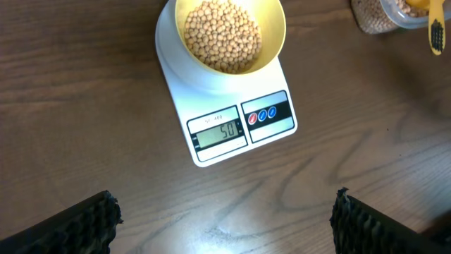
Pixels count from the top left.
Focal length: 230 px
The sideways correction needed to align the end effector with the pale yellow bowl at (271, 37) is five centimetres right.
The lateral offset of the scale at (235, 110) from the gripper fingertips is one centimetre right.
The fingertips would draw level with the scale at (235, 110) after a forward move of twenty centimetres.
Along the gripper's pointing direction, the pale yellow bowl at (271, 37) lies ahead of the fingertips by twenty-two centimetres.
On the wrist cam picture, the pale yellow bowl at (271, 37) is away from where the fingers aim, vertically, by five centimetres up.
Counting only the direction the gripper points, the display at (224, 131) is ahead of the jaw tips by nineteen centimetres.
